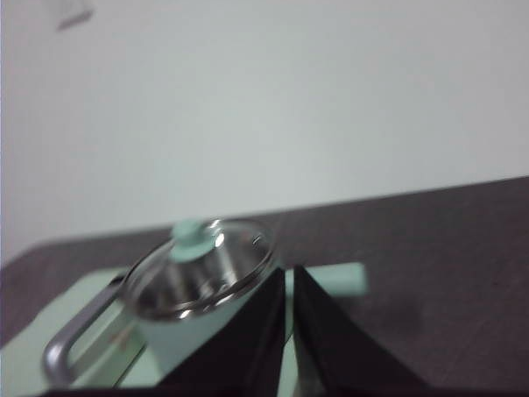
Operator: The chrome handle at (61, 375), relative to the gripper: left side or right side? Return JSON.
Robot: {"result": "left"}
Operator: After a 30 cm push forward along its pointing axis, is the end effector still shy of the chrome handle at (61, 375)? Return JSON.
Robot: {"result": false}
